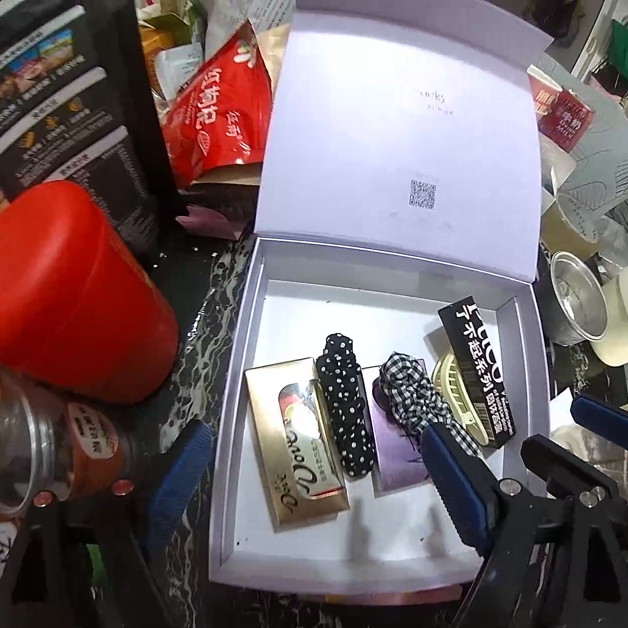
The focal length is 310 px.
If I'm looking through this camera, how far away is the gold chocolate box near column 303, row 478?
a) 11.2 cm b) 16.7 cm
b) 16.7 cm
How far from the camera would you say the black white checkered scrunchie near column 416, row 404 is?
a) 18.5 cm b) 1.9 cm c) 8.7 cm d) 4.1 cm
a) 18.5 cm
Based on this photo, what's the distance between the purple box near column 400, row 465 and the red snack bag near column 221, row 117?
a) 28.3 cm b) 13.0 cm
a) 28.3 cm
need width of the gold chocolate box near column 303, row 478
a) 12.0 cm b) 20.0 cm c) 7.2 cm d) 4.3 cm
d) 4.3 cm
